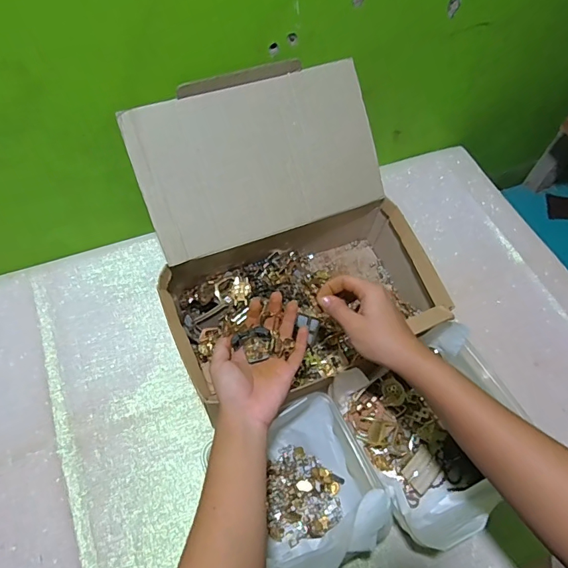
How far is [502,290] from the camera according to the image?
0.667 metres

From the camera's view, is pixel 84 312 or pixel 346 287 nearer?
pixel 346 287

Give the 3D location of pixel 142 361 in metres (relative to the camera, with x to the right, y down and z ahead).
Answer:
(-0.194, 0.107, 0.593)

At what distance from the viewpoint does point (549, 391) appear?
599mm

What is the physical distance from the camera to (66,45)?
1.451ft

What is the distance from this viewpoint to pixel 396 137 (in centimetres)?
75.3

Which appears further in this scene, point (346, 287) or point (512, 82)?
point (512, 82)

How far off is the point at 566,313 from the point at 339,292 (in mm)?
415

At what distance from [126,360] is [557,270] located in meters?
0.664

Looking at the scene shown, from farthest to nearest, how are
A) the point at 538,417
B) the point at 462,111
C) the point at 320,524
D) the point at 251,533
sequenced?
the point at 462,111 → the point at 538,417 → the point at 320,524 → the point at 251,533

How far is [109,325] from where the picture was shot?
0.620 m

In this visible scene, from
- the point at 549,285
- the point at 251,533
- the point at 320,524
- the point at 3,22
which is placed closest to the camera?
the point at 251,533

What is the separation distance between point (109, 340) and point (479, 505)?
0.510 metres

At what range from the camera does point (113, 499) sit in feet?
1.640

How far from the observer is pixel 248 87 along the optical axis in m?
0.544

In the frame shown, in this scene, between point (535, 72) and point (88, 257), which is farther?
point (535, 72)

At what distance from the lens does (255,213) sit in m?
0.578

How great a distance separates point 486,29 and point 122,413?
2.427ft

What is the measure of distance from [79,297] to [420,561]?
56.0cm

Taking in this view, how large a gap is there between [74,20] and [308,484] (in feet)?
1.823

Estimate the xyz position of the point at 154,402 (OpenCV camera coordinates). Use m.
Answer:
(-0.169, 0.154, 0.564)

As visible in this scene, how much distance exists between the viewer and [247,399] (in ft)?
1.388

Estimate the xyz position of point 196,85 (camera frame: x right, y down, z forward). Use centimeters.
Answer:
(-10.5, -23.9, 52.4)
